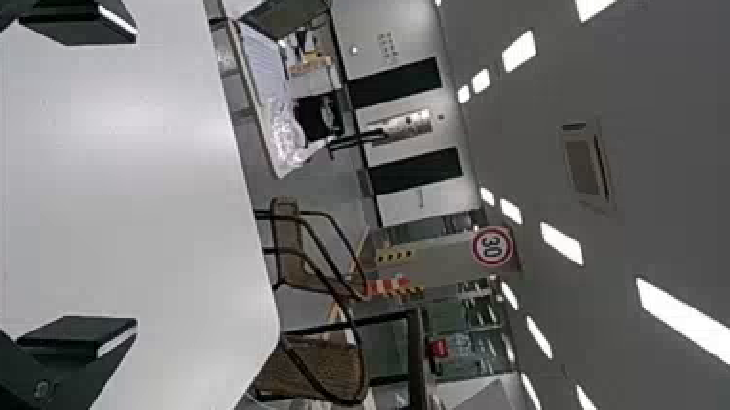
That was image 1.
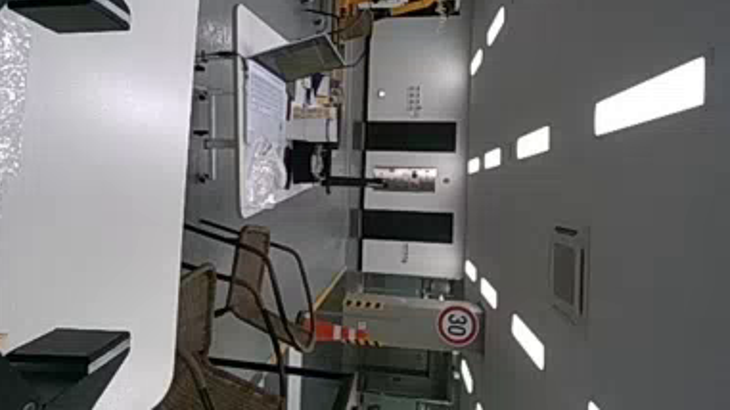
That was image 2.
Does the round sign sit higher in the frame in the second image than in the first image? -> No.
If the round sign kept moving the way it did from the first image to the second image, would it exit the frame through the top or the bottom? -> The bottom.
